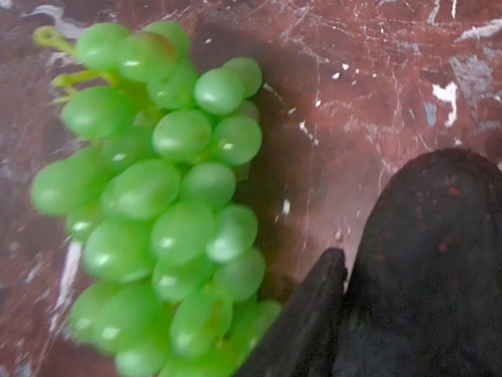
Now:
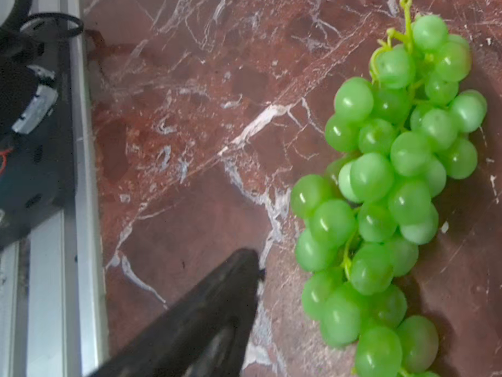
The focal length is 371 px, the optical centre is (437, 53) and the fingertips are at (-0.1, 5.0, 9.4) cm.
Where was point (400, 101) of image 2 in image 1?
[137, 137]
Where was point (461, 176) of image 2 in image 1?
[250, 156]
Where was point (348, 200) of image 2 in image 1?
[128, 283]
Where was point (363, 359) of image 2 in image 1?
out of view
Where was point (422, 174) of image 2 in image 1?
[178, 196]
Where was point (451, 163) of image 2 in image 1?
[225, 153]
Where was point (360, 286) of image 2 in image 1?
[190, 351]
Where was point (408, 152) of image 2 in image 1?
[132, 191]
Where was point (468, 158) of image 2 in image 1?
[242, 134]
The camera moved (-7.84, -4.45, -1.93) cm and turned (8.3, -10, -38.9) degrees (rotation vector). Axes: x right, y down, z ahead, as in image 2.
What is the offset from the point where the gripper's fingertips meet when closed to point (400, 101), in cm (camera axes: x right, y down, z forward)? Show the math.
Match in image 1: (137, 137)
Lens distortion: small
Corrected for the turn = (137, 137) rotated by (-8.3, 10, 38.9) degrees = (223, 10)
Shift in x = 223 - 400 = -177 px
Pixels from centre = 223 - 437 = -214 px
Depth = (focal length * move right - pixels from centre * move ahead) / shift = (371 * (-7.84) - (-214) * (-1.93)) / (-177) = (-2908.64 - 413.02) / (-177) = -3321.66 / (-177) = 18.8 cm
Right of the camera = (x - centre x) * depth / focal length = (400 - 437) * 18.8 / 371 = -1.9 cm
Down from the camera = (y - centre y) * depth / focal length = (101 - 53) * 18.8 / 371 = 2.4 cm
Offset = (right, down, depth) - fingertips = (-1.9, 2.4, 18.8) - (-0.1, 5.0, 9.4) = (-1.8, -2.6, 9.4) cm
Would closing now pinch that exact spot? no
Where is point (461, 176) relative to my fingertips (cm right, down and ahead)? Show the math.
Match in image 1: (250, 156)
Lens distortion: small
Corrected for the turn = (250, 156) rotated by (-8.3, 10, 38.9) degrees = (280, 86)
Shift in x = 280 - 461 = -181 px
Pixels from centre = 280 - 437 = -157 px
Depth = (focal length * move right - pixels from centre * move ahead) / shift = (371 * (-7.84) - (-157) * (-1.93)) / (-181) = (-2908.64 - 303.01) / (-181) = -3211.65 / (-181) = 17.7 cm
Right of the camera ≈ 1.1 cm
Down from the camera ≈ 5.5 cm
Offset = (right, down, depth) - fingertips = (1.1, 5.5, 17.7) - (-0.1, 5.0, 9.4) = (1.2, 0.5, 8.3) cm
Would closing now pinch that exact spot? no
